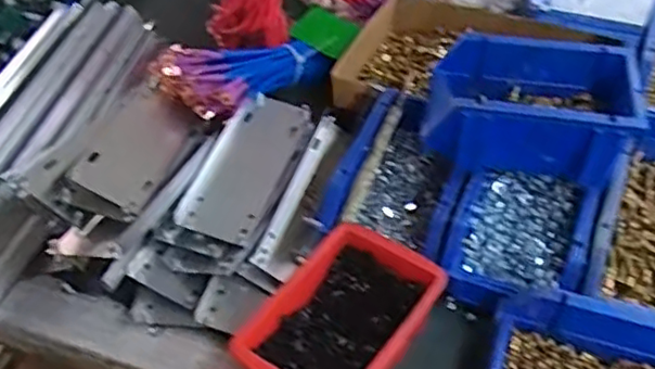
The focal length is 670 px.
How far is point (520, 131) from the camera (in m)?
0.51
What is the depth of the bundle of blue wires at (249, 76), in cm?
66.8
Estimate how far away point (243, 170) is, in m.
0.60
